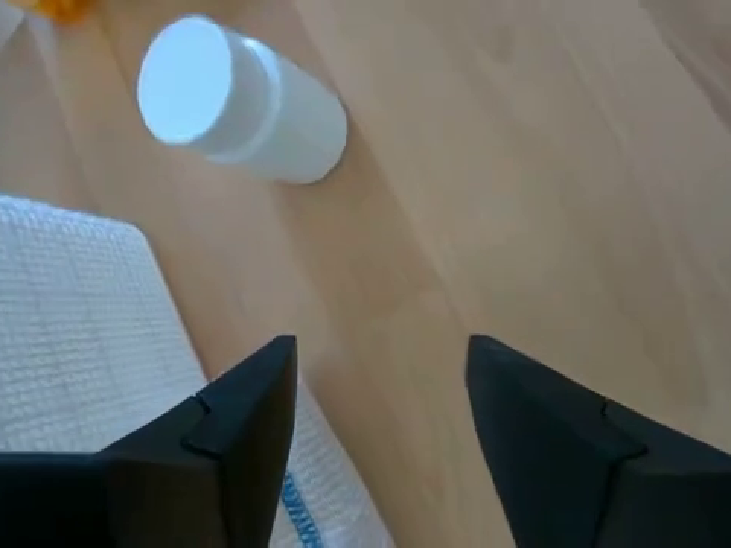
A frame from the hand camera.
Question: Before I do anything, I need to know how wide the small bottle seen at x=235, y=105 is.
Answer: Something like 4 cm.

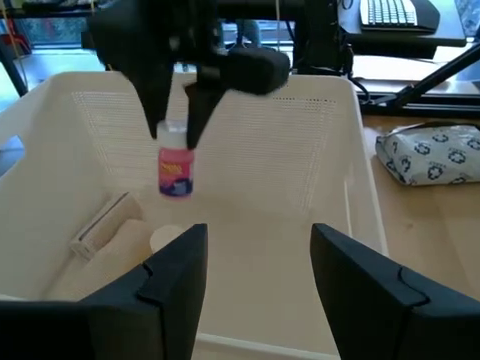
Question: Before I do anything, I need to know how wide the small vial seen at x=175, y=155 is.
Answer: Something like 4 cm.

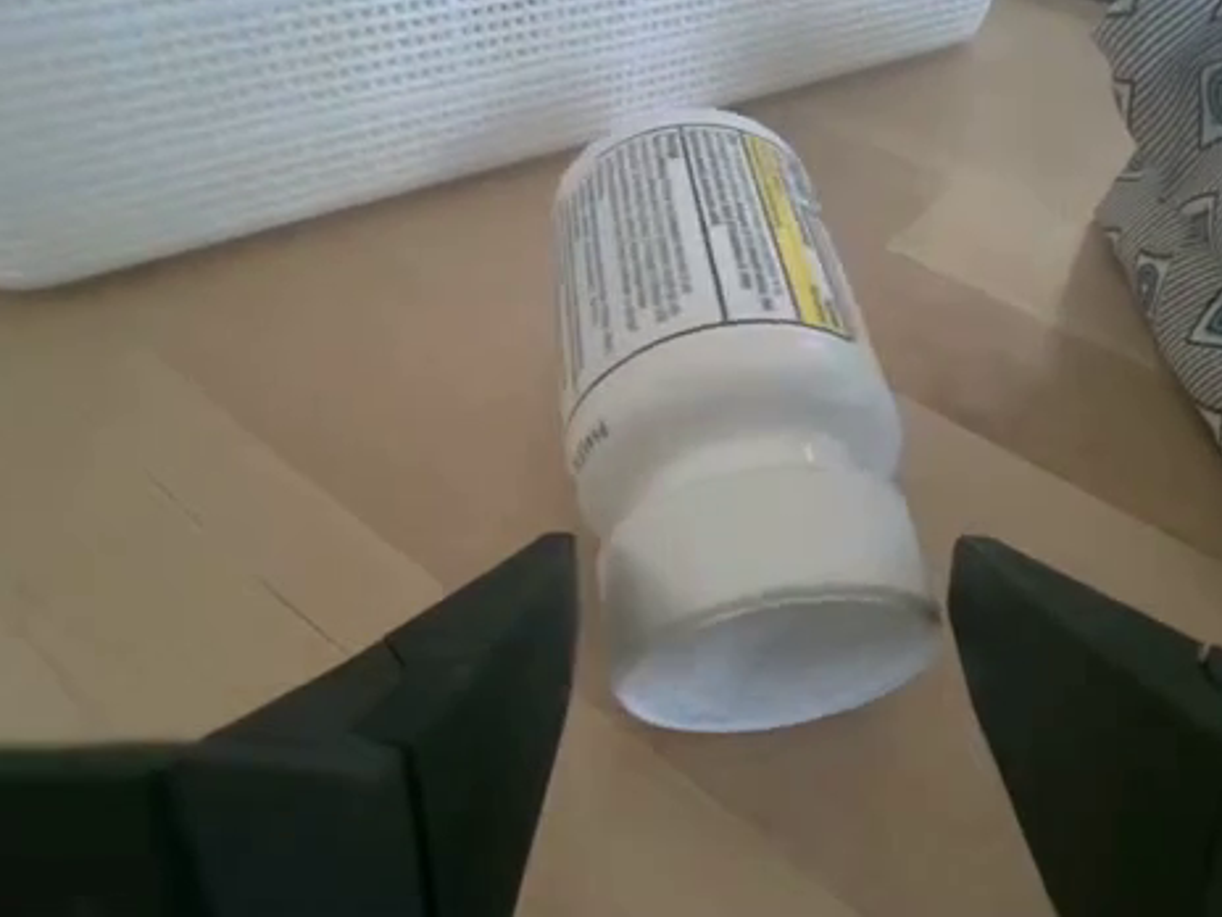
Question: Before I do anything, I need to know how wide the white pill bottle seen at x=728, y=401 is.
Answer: Something like 4 cm.

